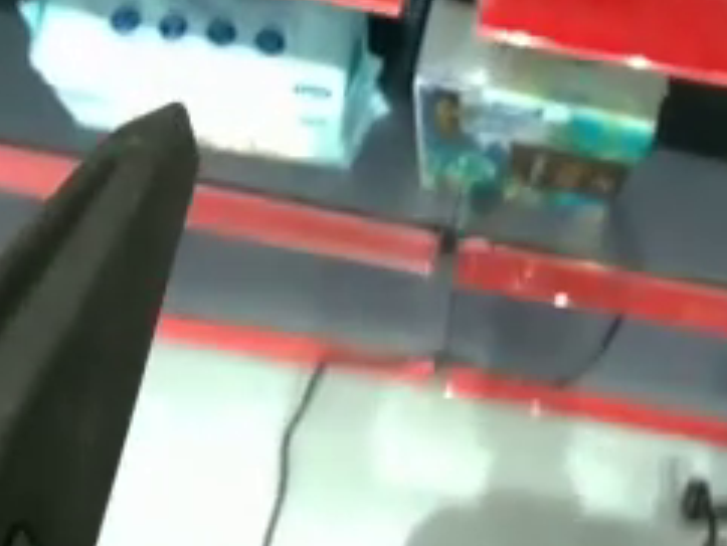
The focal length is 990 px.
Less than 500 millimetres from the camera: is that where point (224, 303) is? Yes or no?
No

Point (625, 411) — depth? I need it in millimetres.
Roughly 1046 millimetres from the viewpoint.

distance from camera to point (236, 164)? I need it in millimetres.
The camera is 707 millimetres from point (236, 164).

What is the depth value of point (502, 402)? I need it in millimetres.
About 1134 millimetres from the camera.

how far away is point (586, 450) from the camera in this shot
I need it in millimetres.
Approximately 1117 millimetres.

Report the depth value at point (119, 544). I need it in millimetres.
Approximately 1163 millimetres.

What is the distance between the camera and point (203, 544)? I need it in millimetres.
It's roughly 1152 millimetres from the lens.

